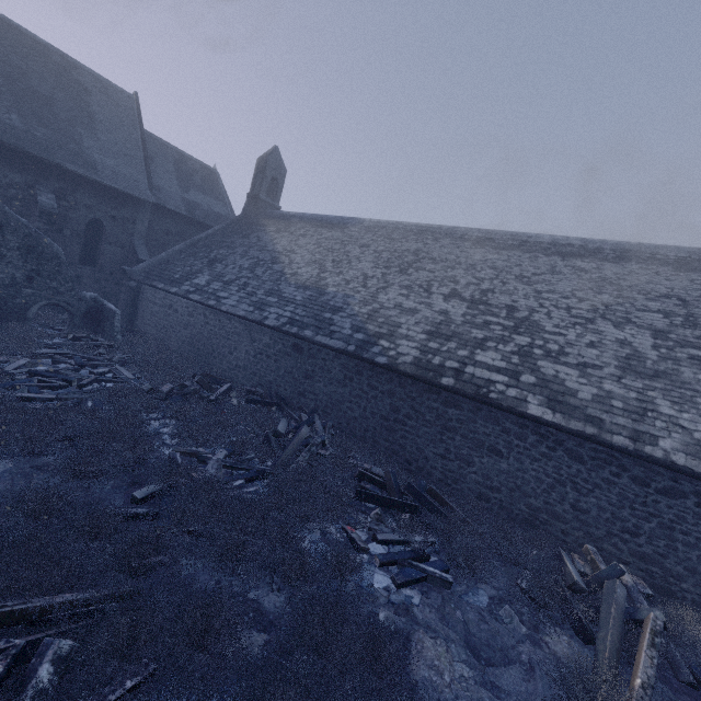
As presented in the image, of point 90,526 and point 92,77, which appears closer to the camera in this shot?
point 90,526

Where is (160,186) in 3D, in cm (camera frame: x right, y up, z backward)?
(-1147, 988, -2116)

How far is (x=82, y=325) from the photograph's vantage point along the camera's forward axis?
14.9m

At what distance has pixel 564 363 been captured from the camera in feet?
29.6

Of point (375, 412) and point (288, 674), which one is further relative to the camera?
point (375, 412)

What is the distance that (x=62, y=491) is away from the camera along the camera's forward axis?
18.4 ft

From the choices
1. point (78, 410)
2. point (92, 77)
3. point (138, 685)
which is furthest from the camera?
point (92, 77)

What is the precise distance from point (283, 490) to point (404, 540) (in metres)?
2.43

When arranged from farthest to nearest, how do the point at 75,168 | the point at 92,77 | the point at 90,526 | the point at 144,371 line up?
the point at 92,77
the point at 75,168
the point at 144,371
the point at 90,526

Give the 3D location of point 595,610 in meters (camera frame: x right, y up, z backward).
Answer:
(4.17, -4.43, -5.97)

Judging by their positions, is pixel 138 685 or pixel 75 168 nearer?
pixel 138 685

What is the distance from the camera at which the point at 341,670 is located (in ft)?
13.0

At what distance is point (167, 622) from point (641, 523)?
334 inches

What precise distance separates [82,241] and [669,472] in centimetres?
2459

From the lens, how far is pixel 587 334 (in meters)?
9.70

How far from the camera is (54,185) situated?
16.6 metres

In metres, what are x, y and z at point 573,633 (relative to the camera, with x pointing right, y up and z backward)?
(3.55, -4.51, -5.58)

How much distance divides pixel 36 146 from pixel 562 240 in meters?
23.0

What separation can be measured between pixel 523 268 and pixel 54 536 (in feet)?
46.3

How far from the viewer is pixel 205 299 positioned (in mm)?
15188

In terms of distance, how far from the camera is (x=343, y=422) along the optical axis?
11.0m

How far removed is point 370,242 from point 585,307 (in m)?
9.38

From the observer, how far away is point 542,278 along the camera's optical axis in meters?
12.1
